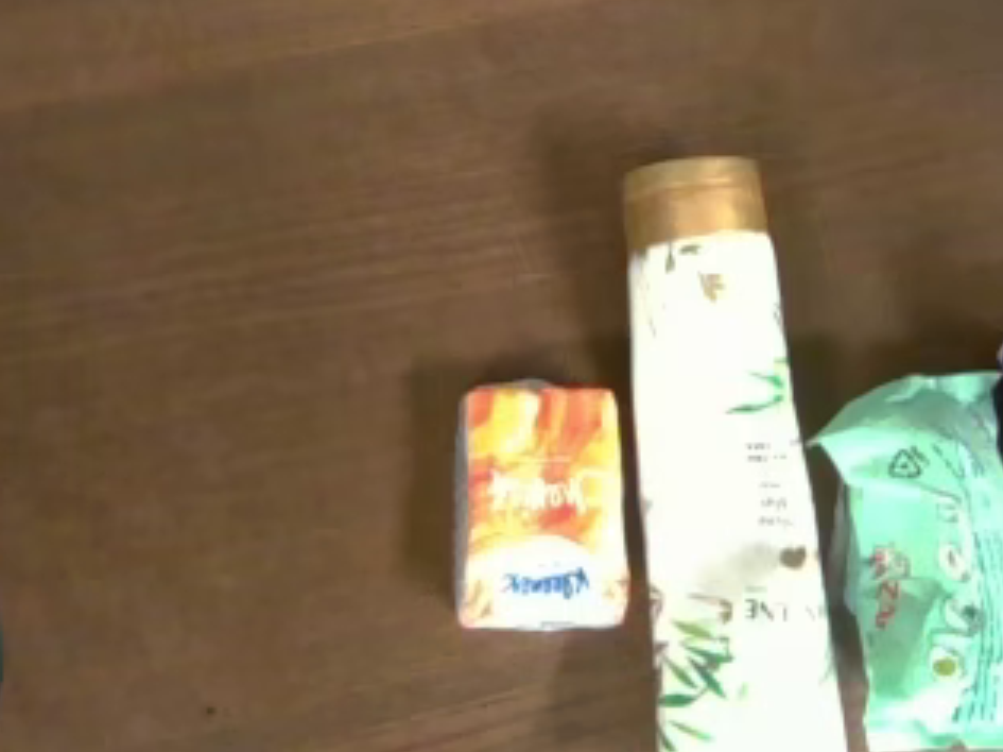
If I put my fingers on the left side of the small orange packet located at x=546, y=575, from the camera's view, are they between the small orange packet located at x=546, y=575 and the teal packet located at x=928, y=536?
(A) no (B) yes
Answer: (A) no
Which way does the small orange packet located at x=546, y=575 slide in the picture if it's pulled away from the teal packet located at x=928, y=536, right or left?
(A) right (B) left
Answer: (B) left
